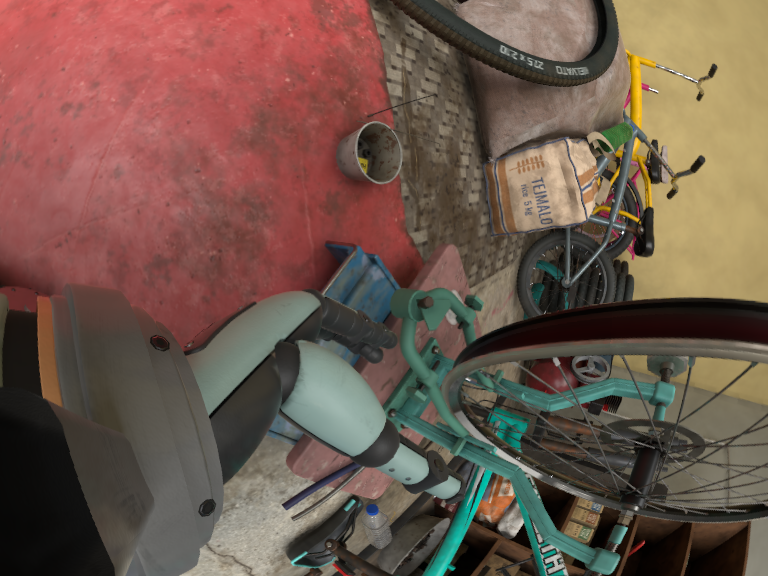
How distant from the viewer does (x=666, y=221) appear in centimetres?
125.0

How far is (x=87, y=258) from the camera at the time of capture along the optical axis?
0.613ft

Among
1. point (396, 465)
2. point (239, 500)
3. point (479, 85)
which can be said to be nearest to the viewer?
point (396, 465)

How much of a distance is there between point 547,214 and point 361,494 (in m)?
0.745

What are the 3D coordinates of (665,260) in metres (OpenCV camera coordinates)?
(1.943, -0.190, 1.336)

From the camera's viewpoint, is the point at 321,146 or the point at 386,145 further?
the point at 386,145

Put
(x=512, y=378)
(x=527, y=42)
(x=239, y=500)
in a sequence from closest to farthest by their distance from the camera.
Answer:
1. (x=239, y=500)
2. (x=527, y=42)
3. (x=512, y=378)

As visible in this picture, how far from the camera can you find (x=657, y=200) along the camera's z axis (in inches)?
49.34

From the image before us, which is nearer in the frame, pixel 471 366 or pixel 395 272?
pixel 471 366

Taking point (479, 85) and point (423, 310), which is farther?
point (479, 85)

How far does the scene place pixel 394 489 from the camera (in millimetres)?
719

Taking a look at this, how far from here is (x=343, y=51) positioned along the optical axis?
1.145 feet

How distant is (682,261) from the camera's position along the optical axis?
48.60 inches

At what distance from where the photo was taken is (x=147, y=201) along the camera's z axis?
22.8 cm

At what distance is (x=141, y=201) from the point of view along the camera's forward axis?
0.730ft

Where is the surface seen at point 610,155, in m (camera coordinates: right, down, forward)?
(0.654, -0.383, 0.601)

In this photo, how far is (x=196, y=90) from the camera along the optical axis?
0.753ft

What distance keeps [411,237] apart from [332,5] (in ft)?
1.485

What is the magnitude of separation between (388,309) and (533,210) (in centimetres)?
51.0

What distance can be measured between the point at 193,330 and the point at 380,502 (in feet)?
2.365

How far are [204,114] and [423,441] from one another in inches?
35.14

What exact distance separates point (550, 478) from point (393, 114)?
0.760 metres

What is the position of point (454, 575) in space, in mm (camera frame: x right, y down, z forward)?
(329, 1343, 857)
